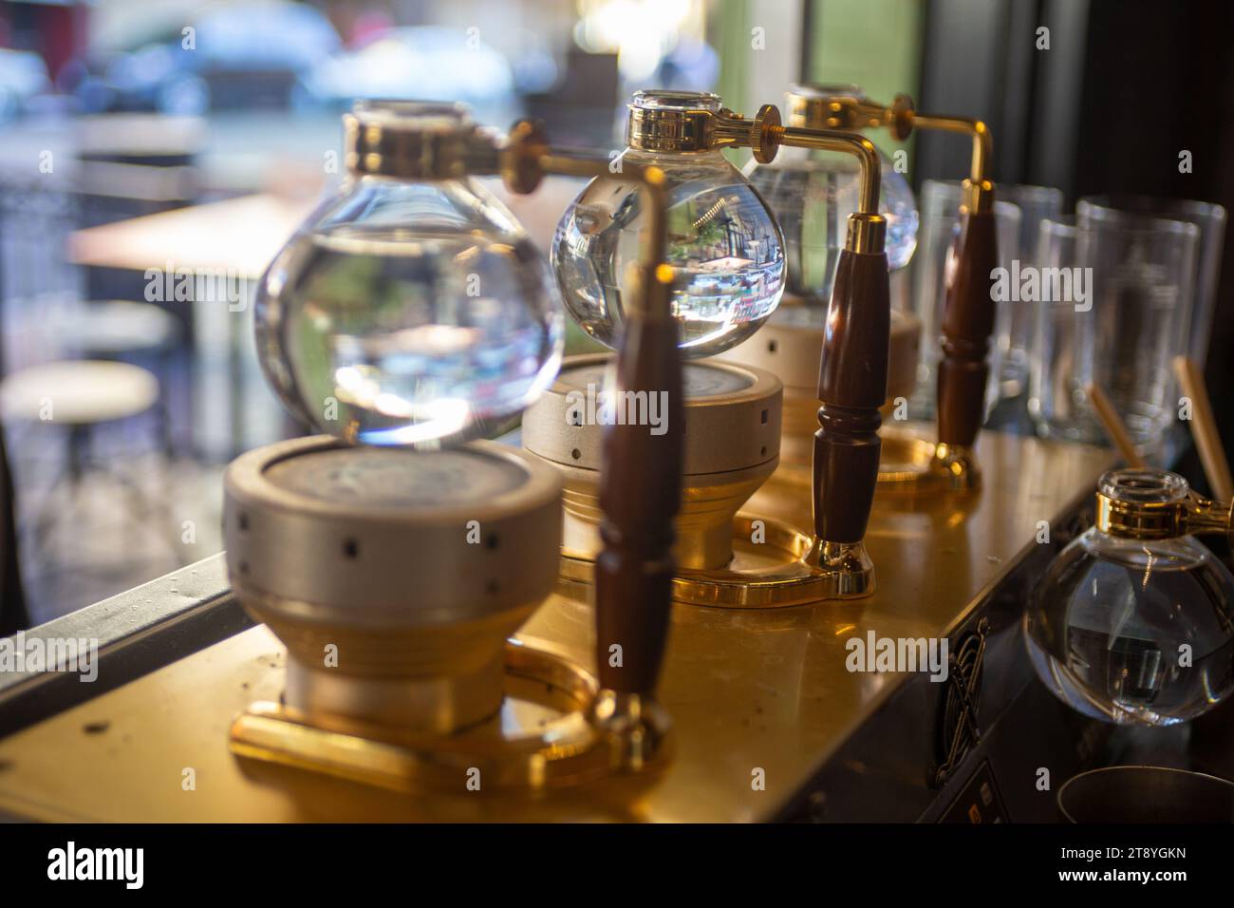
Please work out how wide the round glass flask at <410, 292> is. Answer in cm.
around 11.2 centimeters
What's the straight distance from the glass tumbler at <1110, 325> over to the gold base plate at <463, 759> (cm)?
around 68.3 centimeters
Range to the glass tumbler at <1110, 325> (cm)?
around 130.0 centimeters
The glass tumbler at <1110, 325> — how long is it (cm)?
around 13.3 centimeters
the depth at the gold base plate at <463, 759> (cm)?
around 73.9 centimeters
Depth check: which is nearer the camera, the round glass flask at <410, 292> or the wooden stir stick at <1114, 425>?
the round glass flask
